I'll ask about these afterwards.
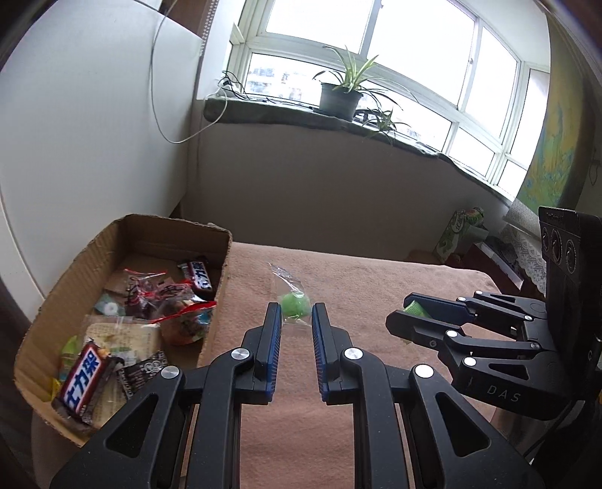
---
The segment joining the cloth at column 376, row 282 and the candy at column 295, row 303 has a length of 26 cm.
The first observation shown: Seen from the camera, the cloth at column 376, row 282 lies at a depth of 35 cm.
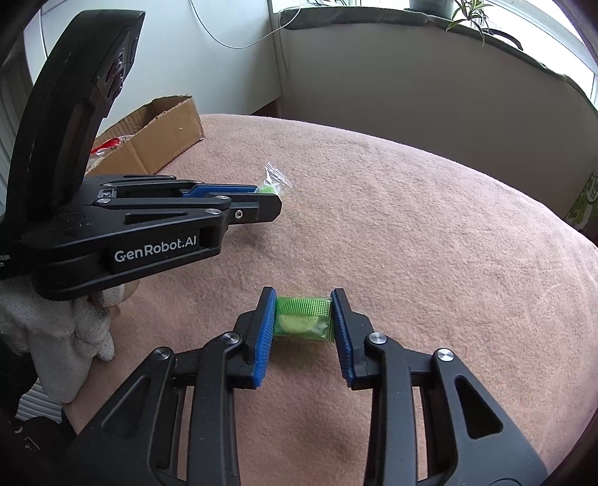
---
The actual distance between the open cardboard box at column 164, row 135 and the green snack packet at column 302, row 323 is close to 26 cm.
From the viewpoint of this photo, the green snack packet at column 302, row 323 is 11 cm away.
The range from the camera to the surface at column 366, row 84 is 53 cm.
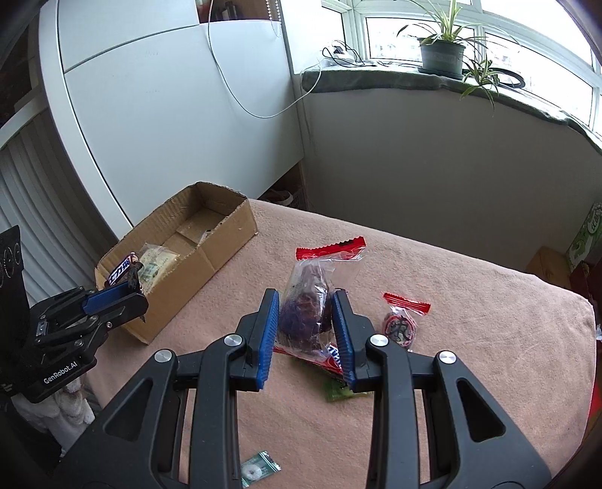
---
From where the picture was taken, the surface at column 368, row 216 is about 86 cm away.
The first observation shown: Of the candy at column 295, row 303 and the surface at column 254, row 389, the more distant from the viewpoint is the candy at column 295, row 303.
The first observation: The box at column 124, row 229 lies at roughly 25 cm from the camera.
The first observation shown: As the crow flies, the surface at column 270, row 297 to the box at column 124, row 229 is 22 cm.
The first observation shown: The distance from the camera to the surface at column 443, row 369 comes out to 23 cm.
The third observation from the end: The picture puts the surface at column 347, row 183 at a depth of 76 cm.
